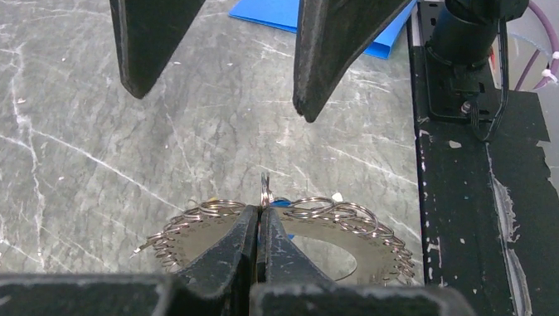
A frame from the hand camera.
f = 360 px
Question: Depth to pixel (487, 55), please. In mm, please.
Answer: Looks like 392 mm.

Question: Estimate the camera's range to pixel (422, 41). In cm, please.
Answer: I'd estimate 43.5 cm.

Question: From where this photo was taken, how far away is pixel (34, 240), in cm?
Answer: The camera is 31.7 cm from pixel (34, 240).

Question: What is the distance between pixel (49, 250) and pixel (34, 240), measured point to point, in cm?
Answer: Roughly 2.0 cm in a straight line.

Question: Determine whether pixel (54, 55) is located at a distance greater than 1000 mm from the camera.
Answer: No

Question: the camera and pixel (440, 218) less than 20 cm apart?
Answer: No

